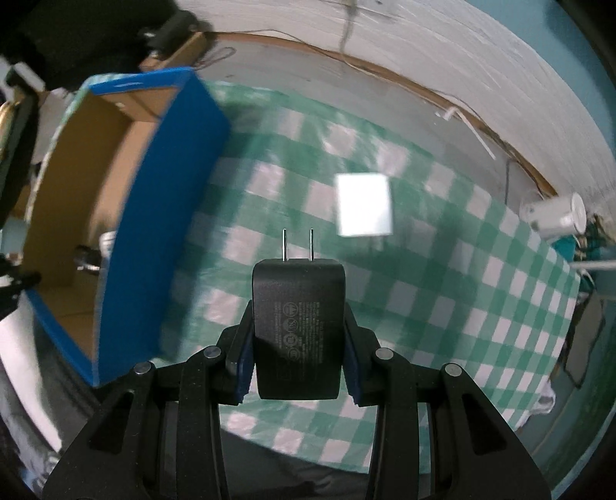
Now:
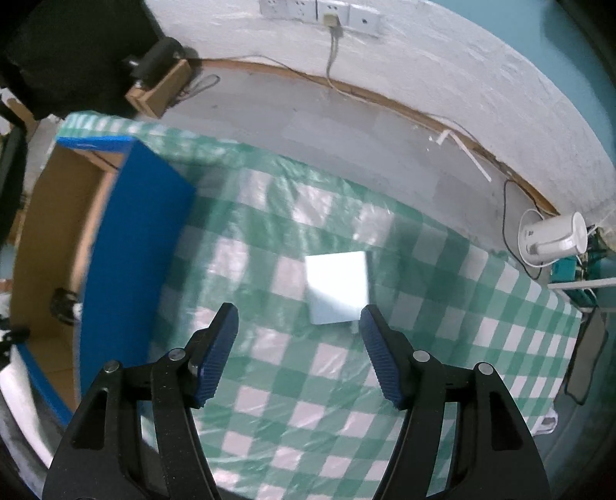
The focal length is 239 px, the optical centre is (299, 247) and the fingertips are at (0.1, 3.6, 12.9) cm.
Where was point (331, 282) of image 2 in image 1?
[359, 199]
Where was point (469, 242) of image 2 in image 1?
[474, 183]
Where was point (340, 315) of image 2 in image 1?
[365, 229]
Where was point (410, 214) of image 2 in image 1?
[423, 154]
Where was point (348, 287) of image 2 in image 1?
[372, 205]
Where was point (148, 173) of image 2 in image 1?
[195, 106]
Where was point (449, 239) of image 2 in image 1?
[456, 179]
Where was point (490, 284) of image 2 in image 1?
[494, 225]
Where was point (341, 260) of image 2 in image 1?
[367, 180]
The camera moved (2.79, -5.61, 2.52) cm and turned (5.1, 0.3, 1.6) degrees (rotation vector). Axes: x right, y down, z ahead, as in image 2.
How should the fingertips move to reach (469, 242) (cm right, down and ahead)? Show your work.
Match in image 1: (474, 183)
Lens distortion: too large to triangulate
Depth by eye ≈ 19.9 cm
Right of the camera ≈ 17.4 cm
Down from the camera ≈ -0.5 cm
Offset = (right, down, depth) − fingertips = (17.4, -0.5, 19.9) − (0.1, 3.6, 12.9) = (17.3, -4.1, 7.0) cm
Between the fingers? no
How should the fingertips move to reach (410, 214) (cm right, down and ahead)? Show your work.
Match in image 1: (423, 154)
Lens distortion: too large to triangulate
Depth by eye ≈ 20.8 cm
Right of the camera ≈ 10.5 cm
Down from the camera ≈ -3.2 cm
Offset = (right, down, depth) − fingertips = (10.5, -3.2, 20.8) − (0.1, 3.6, 12.9) = (10.4, -6.8, 7.9) cm
Between the fingers? no
